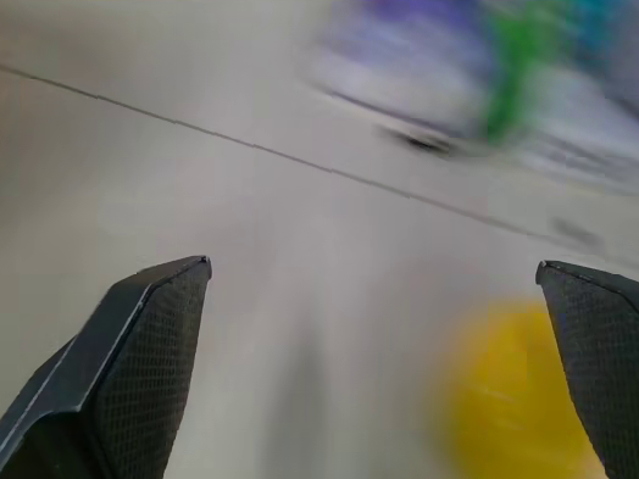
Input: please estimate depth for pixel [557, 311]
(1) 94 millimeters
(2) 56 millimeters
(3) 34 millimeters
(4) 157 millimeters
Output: 1
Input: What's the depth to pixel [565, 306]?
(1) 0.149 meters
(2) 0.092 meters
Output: 2
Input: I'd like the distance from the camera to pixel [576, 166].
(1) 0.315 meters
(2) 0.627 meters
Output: 1
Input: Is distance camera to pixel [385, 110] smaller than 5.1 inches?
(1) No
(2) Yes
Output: 1
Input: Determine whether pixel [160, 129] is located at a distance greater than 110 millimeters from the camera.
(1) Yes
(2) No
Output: 1
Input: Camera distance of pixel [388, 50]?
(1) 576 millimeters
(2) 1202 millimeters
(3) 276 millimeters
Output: 3
